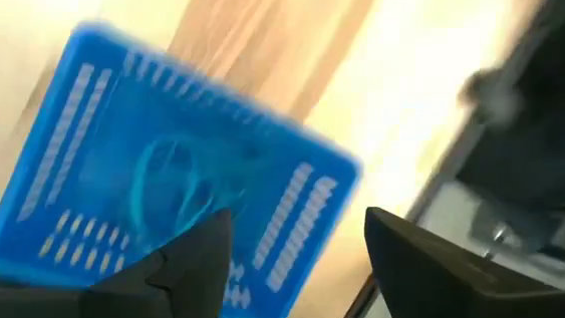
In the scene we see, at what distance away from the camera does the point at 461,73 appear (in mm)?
274

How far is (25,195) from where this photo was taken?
137 millimetres

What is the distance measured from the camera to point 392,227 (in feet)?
0.291

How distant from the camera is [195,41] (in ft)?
0.632

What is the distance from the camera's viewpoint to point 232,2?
0.640ft

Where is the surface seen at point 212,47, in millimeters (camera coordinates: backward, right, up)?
(-197, -43, 68)

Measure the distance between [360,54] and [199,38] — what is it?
0.375 feet

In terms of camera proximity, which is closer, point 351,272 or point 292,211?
point 292,211

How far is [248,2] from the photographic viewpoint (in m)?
0.199

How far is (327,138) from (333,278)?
0.123 meters

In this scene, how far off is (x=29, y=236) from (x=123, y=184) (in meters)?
0.056

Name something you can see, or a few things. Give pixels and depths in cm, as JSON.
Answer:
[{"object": "blue tray", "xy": [152, 171], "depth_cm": 19.8}]

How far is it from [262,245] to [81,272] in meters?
0.106

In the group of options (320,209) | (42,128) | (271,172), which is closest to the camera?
(42,128)

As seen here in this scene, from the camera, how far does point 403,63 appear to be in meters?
0.251

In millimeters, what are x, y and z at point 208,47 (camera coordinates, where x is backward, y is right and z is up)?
(-196, -45, 68)

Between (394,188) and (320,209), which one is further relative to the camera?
(394,188)

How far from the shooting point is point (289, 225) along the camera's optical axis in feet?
0.681
